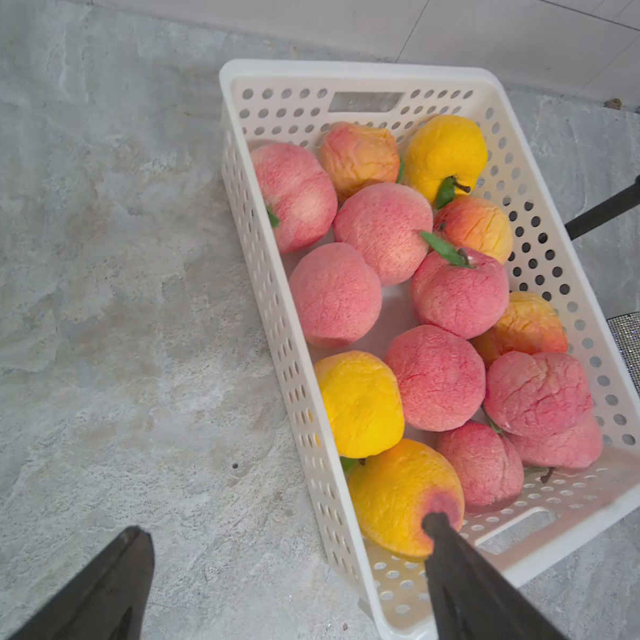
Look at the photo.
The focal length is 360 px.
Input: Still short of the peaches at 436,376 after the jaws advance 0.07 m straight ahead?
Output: Yes
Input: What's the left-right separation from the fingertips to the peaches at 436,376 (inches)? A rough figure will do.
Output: Right: 4 in
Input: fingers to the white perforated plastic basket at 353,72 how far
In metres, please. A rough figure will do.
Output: 0.29 m
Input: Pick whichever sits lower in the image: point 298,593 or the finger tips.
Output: Point 298,593
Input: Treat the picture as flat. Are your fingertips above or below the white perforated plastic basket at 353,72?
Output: Below
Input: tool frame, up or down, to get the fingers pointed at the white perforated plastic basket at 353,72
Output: Up
